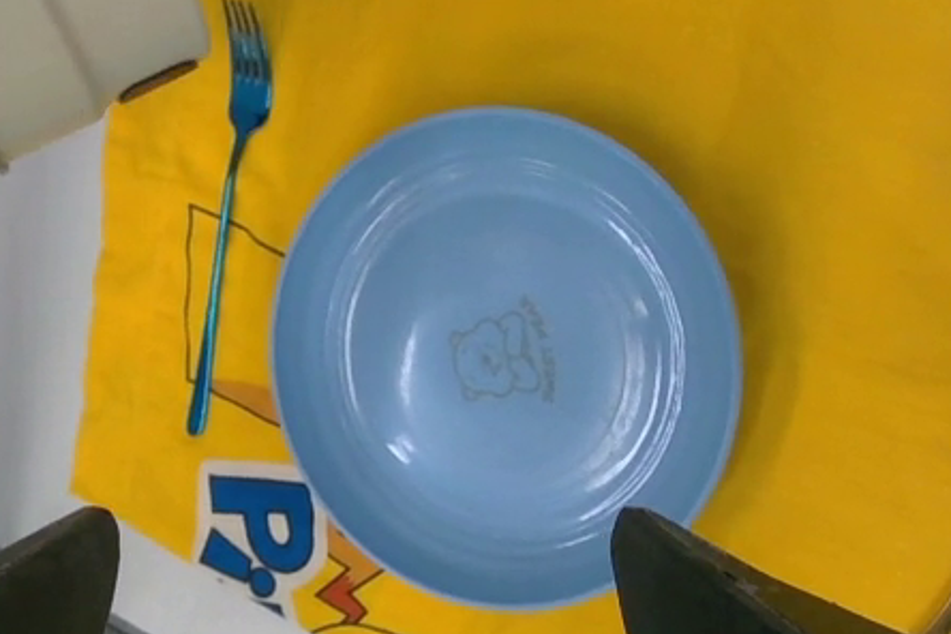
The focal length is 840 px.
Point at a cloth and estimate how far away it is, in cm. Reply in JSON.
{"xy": [834, 58], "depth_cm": 27.5}
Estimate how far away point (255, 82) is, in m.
0.387
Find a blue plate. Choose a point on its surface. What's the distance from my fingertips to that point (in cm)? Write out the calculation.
Where the fingertips would meet: pixel (362, 522), depth: about 14.9 cm
Blue plate: pixel (508, 335), depth: about 34.6 cm
Ahead = object depth - fingertip depth = 34.6 - 14.9 = 19.7 cm
Right of the fingertips: about 5.5 cm
Down from the fingertips: about -5.0 cm
Total distance = sqrt(ahead^2 + right^2 + down^2) = sqrt(19.7^2 + 5.5^2 + (-5.0)^2) = 21.1 cm
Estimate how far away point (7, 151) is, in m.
0.267
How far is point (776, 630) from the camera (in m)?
0.091
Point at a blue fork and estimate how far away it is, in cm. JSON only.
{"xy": [251, 84], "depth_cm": 38.8}
